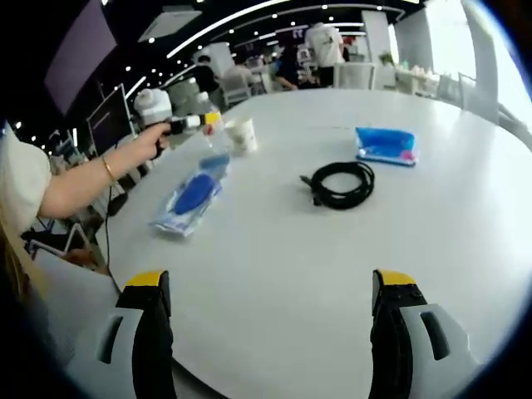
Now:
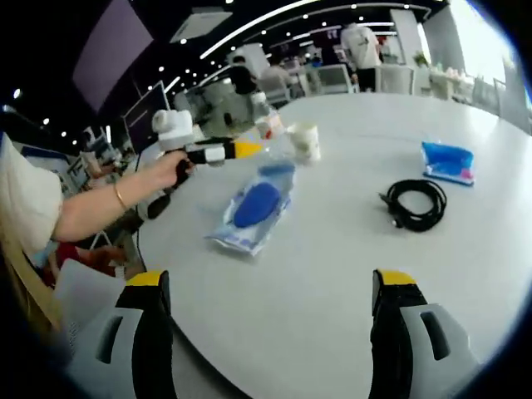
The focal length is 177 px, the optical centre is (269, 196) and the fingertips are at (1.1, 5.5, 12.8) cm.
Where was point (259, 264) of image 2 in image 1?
[192, 245]
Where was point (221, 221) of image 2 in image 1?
[164, 209]
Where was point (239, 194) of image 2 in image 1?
[182, 185]
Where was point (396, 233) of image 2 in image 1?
[315, 211]
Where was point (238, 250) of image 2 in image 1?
[173, 232]
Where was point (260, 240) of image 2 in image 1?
[191, 222]
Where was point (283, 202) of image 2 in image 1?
[214, 189]
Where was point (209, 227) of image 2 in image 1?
[154, 215]
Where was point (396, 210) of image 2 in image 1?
[317, 190]
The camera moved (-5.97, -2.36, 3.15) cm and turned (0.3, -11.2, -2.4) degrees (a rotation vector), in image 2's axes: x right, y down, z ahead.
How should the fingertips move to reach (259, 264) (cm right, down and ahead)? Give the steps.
In image 1: (192, 245)
Lens distortion: too large to triangulate
Estimated depth ≈ 23.4 cm
Right of the camera ≈ -1.4 cm
Down from the camera ≈ 9.6 cm
Offset = (right, down, depth) - fingertips = (-1.4, 9.6, 23.4) - (1.1, 5.5, 12.8) = (-2.5, 4.1, 10.6) cm
Would the fingertips close on that exact spot? no
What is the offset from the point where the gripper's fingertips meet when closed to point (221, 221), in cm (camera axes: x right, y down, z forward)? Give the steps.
In image 1: (164, 209)
Lens distortion: too large to triangulate
Estimated depth ≈ 31.7 cm
Right of the camera ≈ -8.9 cm
Down from the camera ≈ 4.7 cm
Offset = (right, down, depth) - fingertips = (-8.9, 4.7, 31.7) - (1.1, 5.5, 12.8) = (-10.0, -0.8, 18.9) cm
Would the fingertips close on that exact spot? no
